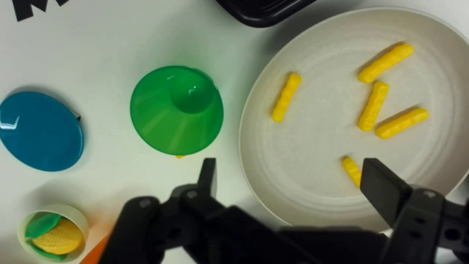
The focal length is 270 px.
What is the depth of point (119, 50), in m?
0.278
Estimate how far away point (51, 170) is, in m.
0.323
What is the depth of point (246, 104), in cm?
26.6
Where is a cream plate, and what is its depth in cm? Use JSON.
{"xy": [318, 124], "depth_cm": 30.3}
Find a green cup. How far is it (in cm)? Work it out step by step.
Position in the image: (176, 121)
Endpoints: (131, 120), (222, 101)
Size in pixels = sqrt((222 - 131)**2 + (120 - 101)**2) = 93 px
Actual size ~ 9.4 cm
Depth = focal length * actual size / size in pixels = 270 * 9.4 / 93 = 27.3 cm
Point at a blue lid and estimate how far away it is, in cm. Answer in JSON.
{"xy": [40, 132], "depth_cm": 30.6}
